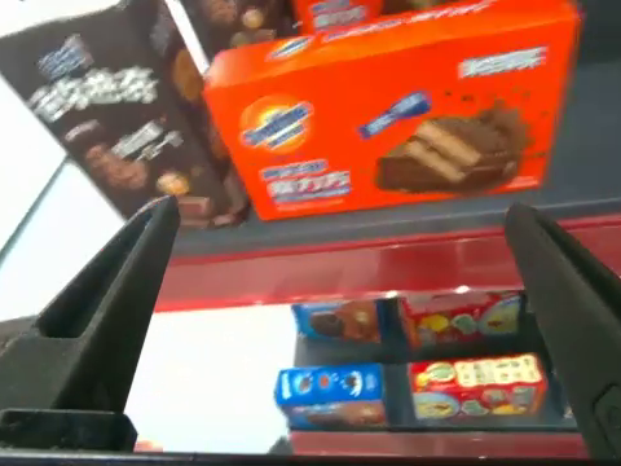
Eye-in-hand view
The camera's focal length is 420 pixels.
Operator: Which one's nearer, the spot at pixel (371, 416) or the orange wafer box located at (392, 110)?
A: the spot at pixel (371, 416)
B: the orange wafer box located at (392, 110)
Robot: B
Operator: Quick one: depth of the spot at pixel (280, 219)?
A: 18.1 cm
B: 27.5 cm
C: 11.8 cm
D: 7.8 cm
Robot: B
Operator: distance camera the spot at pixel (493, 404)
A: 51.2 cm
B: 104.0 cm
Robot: A
